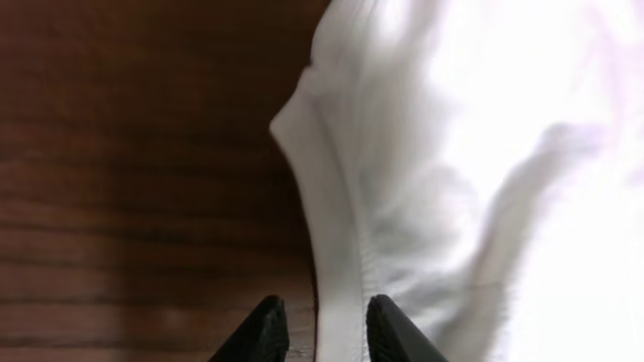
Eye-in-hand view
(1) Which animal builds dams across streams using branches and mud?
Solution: Beavers build dams from branches and mud.
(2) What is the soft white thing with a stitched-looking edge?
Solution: A piece of white cloth
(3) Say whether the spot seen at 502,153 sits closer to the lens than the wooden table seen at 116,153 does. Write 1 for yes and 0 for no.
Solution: 0
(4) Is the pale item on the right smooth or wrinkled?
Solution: Wrinkled, with soft folds
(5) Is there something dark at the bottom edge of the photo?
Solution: Yes, two dark gripper tips poke in at the bottom edge.
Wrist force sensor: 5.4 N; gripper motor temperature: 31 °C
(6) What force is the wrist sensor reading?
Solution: 5.4 N
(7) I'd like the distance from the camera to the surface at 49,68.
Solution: ~9.9 centimetres
